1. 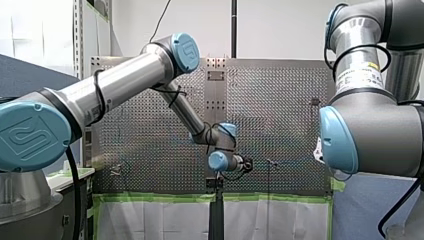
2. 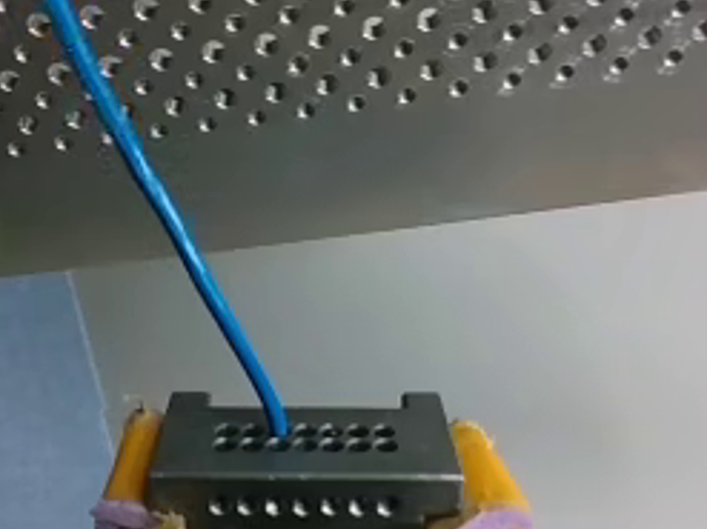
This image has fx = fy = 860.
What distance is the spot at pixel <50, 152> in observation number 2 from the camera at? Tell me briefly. Close to 35.2 centimetres.
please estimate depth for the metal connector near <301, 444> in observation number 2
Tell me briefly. It's roughly 11.7 centimetres from the lens.
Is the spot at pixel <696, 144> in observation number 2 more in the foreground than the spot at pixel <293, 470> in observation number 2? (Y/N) N
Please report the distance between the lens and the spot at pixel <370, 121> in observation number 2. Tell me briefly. Looks like 35.2 centimetres.
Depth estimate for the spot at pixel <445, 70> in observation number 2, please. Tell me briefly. Estimated at 33.8 centimetres.
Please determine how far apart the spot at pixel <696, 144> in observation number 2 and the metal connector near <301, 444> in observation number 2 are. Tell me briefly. My estimate is 30.1 centimetres.
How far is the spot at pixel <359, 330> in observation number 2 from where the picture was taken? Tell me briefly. Around 68.5 centimetres.
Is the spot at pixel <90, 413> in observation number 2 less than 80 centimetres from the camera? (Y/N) Y
